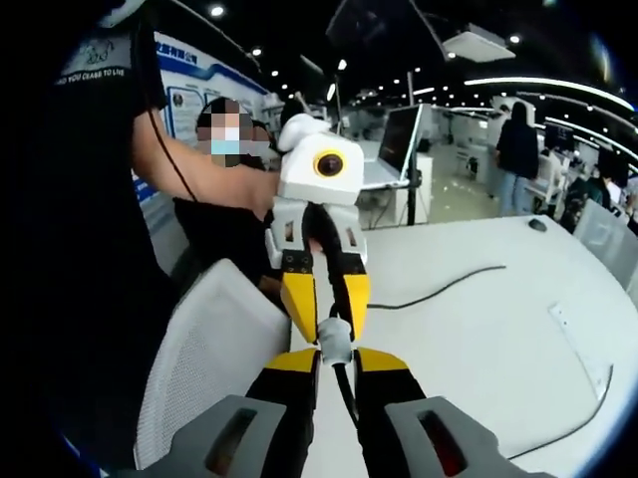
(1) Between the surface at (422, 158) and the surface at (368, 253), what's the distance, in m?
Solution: 1.66
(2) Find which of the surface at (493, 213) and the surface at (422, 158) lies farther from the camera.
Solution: surface at (493, 213)
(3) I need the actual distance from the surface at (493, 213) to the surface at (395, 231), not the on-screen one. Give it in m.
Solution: 2.61
